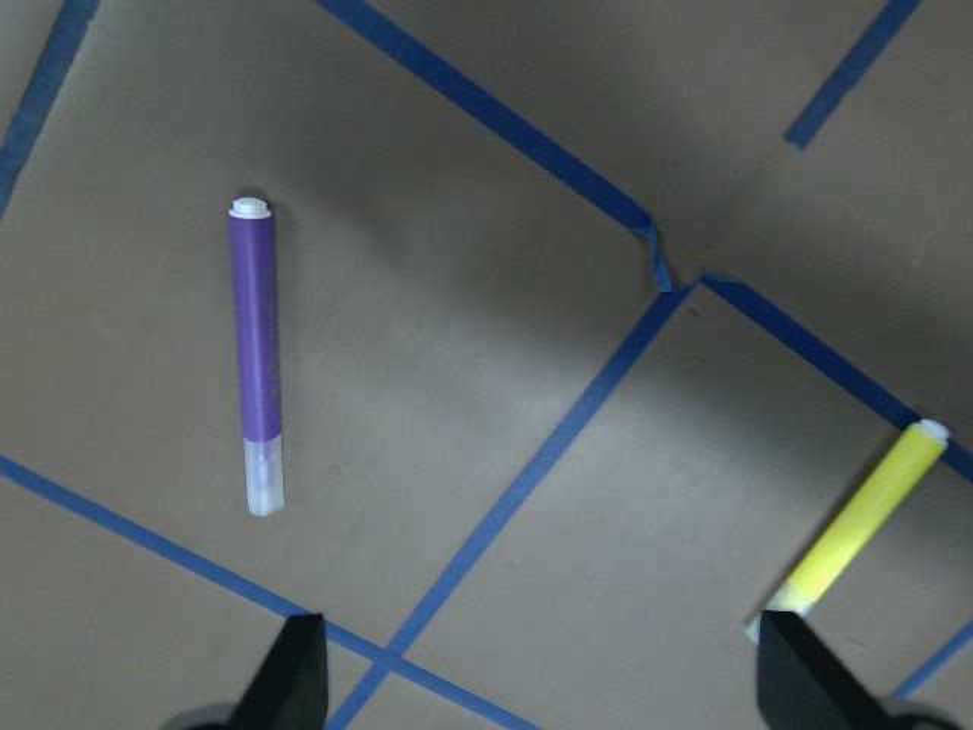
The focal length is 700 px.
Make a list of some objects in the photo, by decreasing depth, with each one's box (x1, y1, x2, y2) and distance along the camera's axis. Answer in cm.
1. yellow marker: [765, 420, 949, 616]; 30.7 cm
2. purple marker: [230, 198, 284, 516]; 26.2 cm

